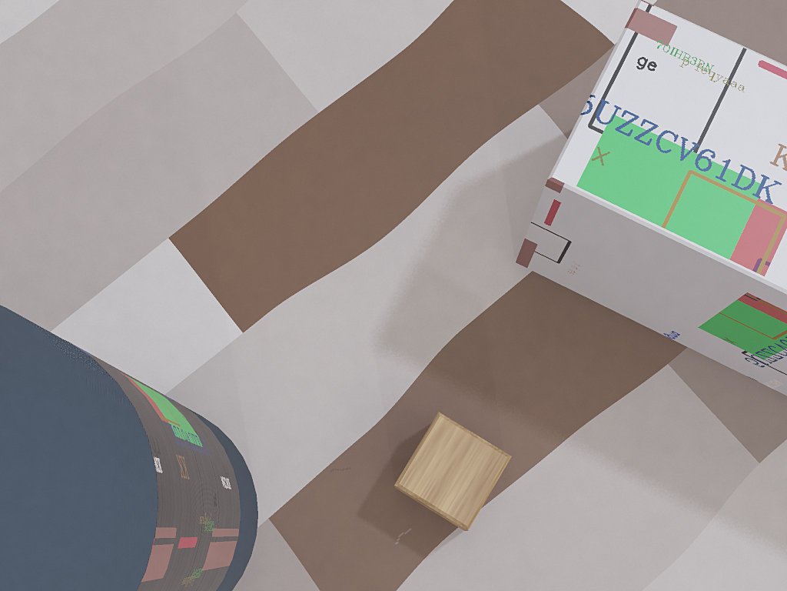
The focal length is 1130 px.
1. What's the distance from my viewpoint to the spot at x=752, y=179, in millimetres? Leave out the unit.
293
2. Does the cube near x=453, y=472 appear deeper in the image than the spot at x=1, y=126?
no
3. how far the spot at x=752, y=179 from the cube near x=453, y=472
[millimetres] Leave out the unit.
124
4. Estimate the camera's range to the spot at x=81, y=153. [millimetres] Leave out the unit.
397
